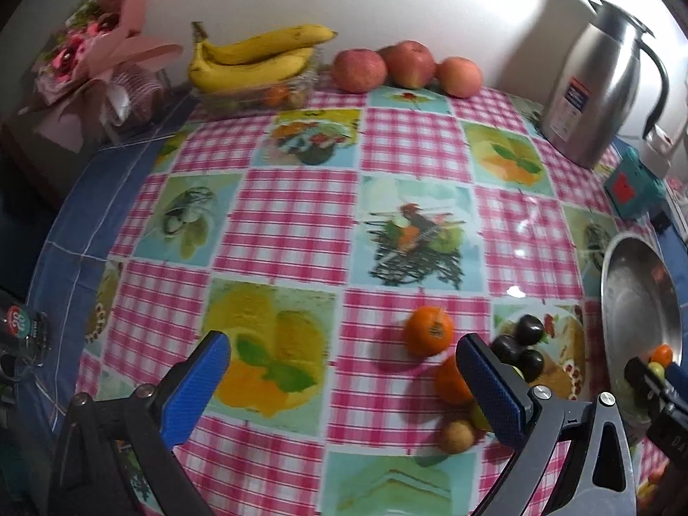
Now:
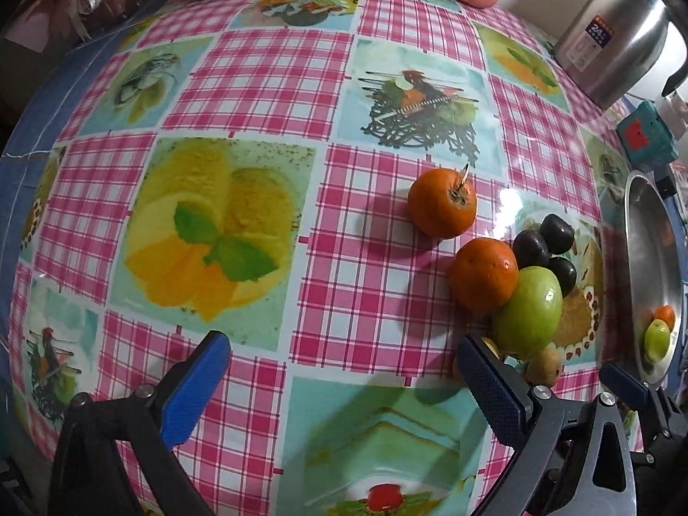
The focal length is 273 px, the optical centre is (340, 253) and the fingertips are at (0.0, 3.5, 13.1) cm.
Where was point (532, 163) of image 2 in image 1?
[512, 268]
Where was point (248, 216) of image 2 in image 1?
[292, 347]
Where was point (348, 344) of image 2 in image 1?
[366, 430]
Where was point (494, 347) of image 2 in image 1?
[470, 427]
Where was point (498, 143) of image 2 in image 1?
[481, 259]
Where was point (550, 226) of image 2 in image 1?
[521, 327]
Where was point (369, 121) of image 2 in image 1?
[374, 265]
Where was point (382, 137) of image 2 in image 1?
[385, 278]
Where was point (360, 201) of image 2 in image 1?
[370, 333]
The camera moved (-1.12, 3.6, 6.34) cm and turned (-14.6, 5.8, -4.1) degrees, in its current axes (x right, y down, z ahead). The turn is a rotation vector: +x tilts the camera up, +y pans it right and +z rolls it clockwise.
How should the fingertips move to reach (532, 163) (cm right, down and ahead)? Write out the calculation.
Match in image 1: (512, 268)
Lens distortion: too large to triangulate
Depth by eye ~ 15.9 cm
Right of the camera ~ 14.4 cm
Down from the camera ~ -6.8 cm
Offset = (right, down, depth) - fingertips = (14.4, -6.8, 15.9) - (0.0, 3.5, 13.1) = (14.4, -10.3, 2.8) cm
Is that point where the fingertips would close? no
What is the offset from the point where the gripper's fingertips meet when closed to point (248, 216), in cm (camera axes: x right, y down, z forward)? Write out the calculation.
Match in image 1: (292, 347)
Lens distortion: too large to triangulate
Depth by eye ~ 13.6 cm
Right of the camera ~ -4.8 cm
Down from the camera ~ -2.0 cm
Offset = (right, down, depth) - fingertips = (-4.8, -2.0, 13.6) - (0.0, 3.5, 13.1) = (-4.8, -5.5, 0.5) cm
Is that point where the fingertips would close? no
